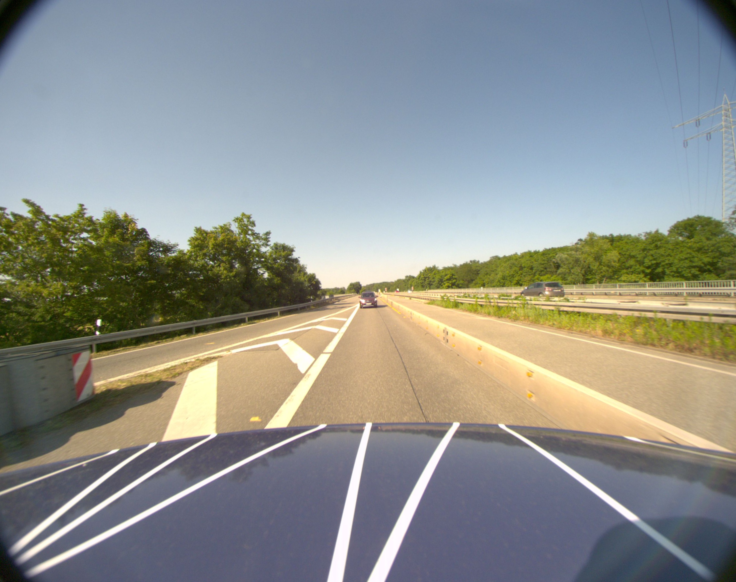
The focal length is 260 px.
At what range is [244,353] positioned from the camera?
7633 mm

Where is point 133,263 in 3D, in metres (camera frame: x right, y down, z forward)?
(-13.56, -1.73, 14.84)

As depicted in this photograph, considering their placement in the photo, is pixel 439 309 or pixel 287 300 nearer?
pixel 439 309

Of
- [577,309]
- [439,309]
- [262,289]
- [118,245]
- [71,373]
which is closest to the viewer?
[71,373]

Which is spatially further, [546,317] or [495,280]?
[495,280]

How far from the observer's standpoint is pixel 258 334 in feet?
40.4

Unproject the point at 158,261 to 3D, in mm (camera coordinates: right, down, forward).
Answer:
(-13300, -2047, 16291)

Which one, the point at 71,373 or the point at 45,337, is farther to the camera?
the point at 45,337

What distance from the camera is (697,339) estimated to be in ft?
19.1

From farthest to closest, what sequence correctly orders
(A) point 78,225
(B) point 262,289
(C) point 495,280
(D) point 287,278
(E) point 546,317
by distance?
(C) point 495,280 → (D) point 287,278 → (B) point 262,289 → (A) point 78,225 → (E) point 546,317

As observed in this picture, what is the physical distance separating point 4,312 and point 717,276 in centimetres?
7811

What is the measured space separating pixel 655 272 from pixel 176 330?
6804 cm

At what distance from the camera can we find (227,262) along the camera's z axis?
19.5 meters

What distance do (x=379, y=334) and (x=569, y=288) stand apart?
17640 millimetres

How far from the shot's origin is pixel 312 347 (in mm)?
8091

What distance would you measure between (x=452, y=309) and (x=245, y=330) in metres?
14.7

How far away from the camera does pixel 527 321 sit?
10824 mm

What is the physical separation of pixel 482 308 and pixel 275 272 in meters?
21.7

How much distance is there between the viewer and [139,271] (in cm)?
1503

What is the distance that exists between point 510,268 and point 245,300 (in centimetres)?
7440

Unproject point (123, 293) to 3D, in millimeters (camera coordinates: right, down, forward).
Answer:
(-12401, 8, 13009)

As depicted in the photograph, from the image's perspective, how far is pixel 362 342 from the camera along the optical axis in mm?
8611

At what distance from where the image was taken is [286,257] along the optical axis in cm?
2897
